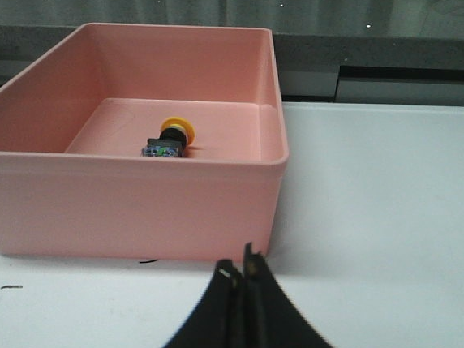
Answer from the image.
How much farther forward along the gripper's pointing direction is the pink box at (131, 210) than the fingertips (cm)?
15.8 centimeters

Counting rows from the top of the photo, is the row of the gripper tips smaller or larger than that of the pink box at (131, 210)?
Larger

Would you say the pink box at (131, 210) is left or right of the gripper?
Left

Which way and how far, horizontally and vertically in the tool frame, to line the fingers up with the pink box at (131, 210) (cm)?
Left: 7.6 centimeters, down: 4.8 centimeters

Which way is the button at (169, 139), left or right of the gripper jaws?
Left

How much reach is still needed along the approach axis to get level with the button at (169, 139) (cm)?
30.5 centimeters

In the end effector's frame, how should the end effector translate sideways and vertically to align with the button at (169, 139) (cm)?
Left: 7.3 centimeters, down: 3.5 centimeters

